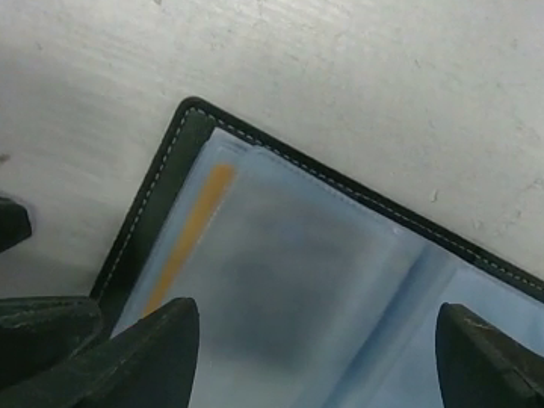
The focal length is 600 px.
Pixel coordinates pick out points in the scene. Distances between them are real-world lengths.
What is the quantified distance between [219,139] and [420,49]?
6.4cm

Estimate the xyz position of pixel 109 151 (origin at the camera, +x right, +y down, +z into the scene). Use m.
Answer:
(-0.047, -0.015, 0.182)

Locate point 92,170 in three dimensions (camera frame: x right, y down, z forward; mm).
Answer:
(-53, -10, 183)

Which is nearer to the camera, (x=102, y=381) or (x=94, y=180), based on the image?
(x=102, y=381)

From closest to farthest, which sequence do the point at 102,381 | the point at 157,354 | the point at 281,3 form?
the point at 102,381 < the point at 157,354 < the point at 281,3

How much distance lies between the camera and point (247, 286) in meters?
0.182

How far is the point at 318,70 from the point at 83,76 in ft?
0.219

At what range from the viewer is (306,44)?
0.569 feet

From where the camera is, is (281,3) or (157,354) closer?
(157,354)

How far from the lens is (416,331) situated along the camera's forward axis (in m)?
0.182

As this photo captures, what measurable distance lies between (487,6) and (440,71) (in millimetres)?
22

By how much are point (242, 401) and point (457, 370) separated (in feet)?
0.289

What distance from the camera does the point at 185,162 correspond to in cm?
17.7

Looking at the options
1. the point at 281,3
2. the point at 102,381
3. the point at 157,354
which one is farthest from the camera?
the point at 281,3

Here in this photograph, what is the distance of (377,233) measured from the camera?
17.5 cm

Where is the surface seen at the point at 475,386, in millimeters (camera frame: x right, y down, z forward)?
(39, 35, 109)

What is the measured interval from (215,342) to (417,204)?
77 mm

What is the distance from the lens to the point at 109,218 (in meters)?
0.186

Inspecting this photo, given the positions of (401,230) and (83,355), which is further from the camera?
(401,230)

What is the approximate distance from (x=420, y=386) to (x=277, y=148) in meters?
0.089

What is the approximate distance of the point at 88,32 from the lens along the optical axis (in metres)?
0.174

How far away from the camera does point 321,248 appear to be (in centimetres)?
17.7

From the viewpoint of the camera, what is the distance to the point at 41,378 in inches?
3.70
